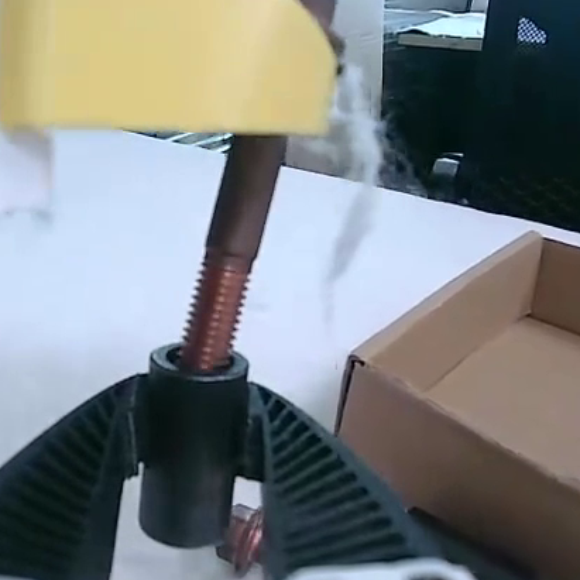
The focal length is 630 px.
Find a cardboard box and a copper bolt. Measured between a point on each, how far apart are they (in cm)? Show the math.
Cardboard box: pixel (501, 404), depth ≈ 25.8 cm
Copper bolt: pixel (240, 549), depth ≈ 18.6 cm
Gap across the image ≈ 11.2 cm
Depth gap = 25.8 - 18.6 = 7.2 cm
Straight-line distance = √(gap across the image² + depth gap²) = √(11.2² + 7.2²) = 13.3 cm
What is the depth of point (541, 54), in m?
0.649
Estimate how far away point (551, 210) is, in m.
0.696
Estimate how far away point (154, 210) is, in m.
0.453
